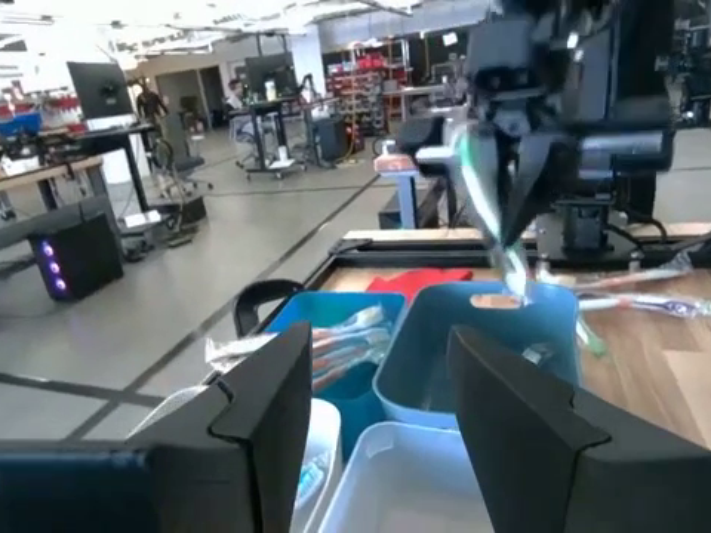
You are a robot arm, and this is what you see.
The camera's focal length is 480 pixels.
Question: What is the distance between pixel column 234, row 160 and pixel column 381, row 437, measured point to point (centimeters)? No need to be exact.
Answer: 620 cm.

Question: What's the length of the vector from pixel column 412, row 216 to pixel column 347, row 80 (centimeters)? No need to be exact.
Answer: 392 cm.

Question: Find the depth of pixel column 347, row 80. I need it in centimeters. No need to be exact.
Answer: 525 cm.

Question: Camera-wise, pixel column 92, row 203 or pixel column 412, row 216, which is closer?
Answer: Pixel column 412, row 216.

Question: In this image, which is closer: pixel column 316, row 311 or pixel column 283, row 296?
Answer: Pixel column 316, row 311.

Question: which is nearer, pixel column 381, row 437 or pixel column 234, row 160
Answer: Pixel column 381, row 437.

